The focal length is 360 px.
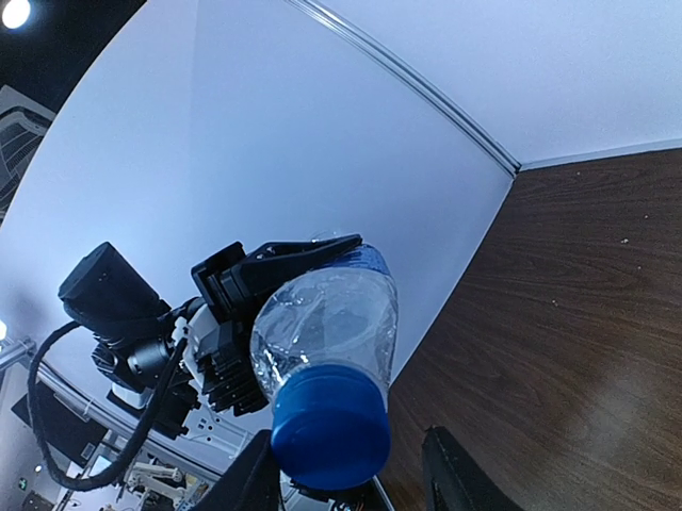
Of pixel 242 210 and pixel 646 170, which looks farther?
pixel 242 210

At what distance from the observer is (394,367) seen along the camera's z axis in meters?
0.766

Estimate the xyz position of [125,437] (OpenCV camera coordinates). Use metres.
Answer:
(-0.497, 0.413, 0.635)

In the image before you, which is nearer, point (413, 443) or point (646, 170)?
point (646, 170)

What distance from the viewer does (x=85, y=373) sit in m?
0.626

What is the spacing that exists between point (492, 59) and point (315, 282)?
1.978 ft

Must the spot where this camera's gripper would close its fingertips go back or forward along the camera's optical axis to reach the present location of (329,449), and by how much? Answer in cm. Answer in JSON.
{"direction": "back", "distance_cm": 1.7}

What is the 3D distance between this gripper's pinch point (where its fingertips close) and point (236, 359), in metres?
0.072

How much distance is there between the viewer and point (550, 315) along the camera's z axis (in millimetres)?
466

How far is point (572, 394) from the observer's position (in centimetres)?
35.7

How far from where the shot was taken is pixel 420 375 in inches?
26.09

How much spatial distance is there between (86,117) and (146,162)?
0.612 feet

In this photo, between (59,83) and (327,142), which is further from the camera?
(59,83)

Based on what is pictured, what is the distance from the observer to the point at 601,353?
35.3cm

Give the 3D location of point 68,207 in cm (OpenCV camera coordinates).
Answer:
(-58.1, -9.7, 59.8)

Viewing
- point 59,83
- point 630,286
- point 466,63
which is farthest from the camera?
point 59,83

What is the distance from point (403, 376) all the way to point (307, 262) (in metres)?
0.573

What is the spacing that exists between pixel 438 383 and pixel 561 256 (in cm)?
30.5

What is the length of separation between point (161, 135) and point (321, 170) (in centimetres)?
33.9

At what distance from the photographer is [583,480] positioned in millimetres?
275

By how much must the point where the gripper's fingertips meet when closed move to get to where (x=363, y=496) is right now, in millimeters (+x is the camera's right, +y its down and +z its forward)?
(29, 375, 446)

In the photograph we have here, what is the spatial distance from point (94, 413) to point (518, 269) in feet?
3.059

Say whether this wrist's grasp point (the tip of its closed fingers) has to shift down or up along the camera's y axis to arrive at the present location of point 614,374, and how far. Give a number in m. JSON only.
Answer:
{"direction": "down", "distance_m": 0.085}

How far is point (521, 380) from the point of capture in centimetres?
44.4

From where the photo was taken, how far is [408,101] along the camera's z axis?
0.750 meters

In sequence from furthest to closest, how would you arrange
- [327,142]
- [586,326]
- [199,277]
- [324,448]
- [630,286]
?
[327,142]
[586,326]
[630,286]
[199,277]
[324,448]

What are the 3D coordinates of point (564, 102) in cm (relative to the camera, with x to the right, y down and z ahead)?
(37.9, -26.2, 51.3)
